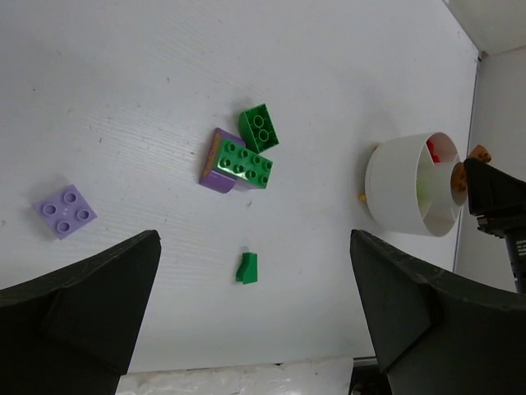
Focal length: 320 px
If the lilac four-stud brick at pixel 65,211 were moved to the opposite side of the gripper, would it then be to the left of the gripper from the camera's view?
no
To carry the longer green brick at pixel 245,164 over to the lilac four-stud brick at pixel 65,211, should the arm head toward the left side of the frame?
yes
